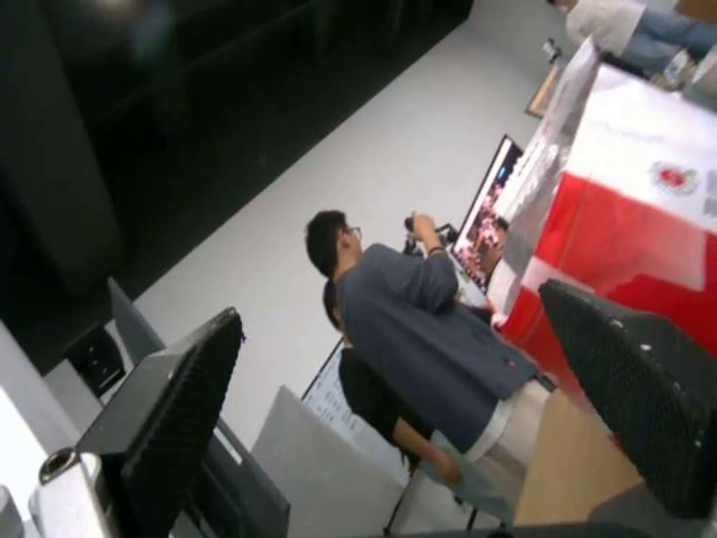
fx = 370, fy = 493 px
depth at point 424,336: 1.46 m
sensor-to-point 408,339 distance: 1.49 m
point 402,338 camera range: 1.49 m
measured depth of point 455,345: 1.47 m
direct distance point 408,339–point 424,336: 0.07 m
